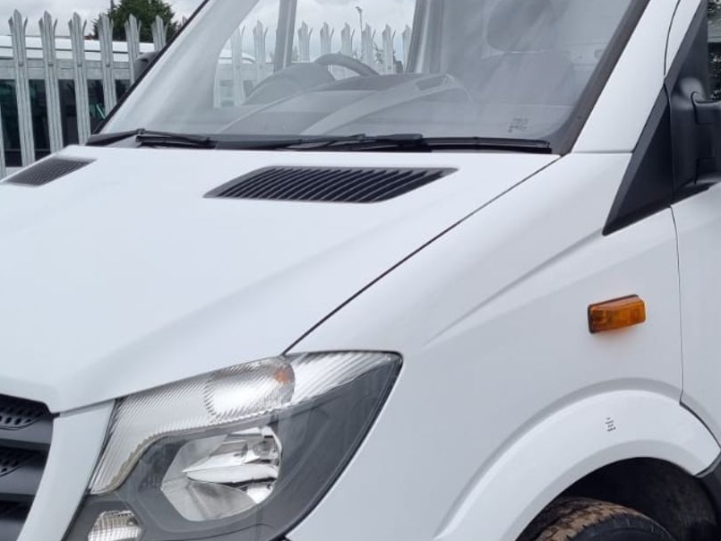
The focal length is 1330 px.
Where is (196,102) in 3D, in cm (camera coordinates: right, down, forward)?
(-45, -47, 384)

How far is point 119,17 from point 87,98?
49.2 feet

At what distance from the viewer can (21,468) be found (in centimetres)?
259

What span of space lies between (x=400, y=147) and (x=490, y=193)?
1.40ft

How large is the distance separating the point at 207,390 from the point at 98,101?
594 cm

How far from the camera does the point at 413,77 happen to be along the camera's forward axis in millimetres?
3424

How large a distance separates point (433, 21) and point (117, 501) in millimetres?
1568

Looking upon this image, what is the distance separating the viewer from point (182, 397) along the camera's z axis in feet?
8.08

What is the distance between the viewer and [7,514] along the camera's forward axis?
262 centimetres

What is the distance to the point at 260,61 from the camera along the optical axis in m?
3.91

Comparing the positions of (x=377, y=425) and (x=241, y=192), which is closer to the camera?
(x=377, y=425)

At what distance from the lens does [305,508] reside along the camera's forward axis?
7.95 ft

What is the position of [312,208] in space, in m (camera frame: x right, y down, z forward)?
(-0.10, -0.13, 2.85)

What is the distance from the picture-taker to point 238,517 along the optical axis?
2.43 meters

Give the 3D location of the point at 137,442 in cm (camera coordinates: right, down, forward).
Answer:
(-39, 31, 247)

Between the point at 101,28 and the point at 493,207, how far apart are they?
580cm

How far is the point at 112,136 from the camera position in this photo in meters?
3.91

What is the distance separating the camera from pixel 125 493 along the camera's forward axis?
2485mm

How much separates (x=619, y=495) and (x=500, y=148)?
0.88 meters

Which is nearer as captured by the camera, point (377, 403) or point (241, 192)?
point (377, 403)
